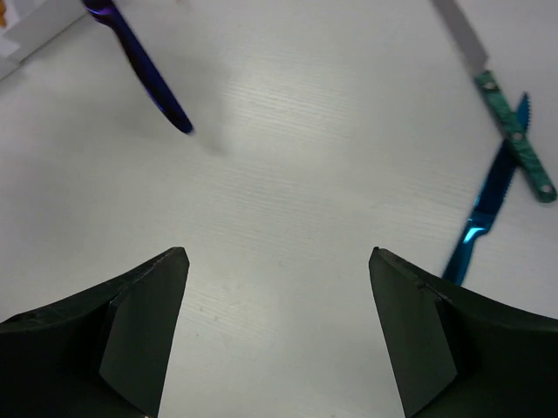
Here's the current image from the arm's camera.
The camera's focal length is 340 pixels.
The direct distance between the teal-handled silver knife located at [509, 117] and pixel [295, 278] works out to 22 centimetres.
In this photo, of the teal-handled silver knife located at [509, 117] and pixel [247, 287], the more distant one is pixel [247, 287].
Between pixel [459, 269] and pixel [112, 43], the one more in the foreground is pixel [459, 269].
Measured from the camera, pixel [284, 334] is 32 centimetres away.
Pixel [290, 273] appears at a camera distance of 32 centimetres.
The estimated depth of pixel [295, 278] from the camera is 32 centimetres.
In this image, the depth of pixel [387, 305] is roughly 12 centimetres.
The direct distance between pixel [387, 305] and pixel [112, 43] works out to 37 centimetres.
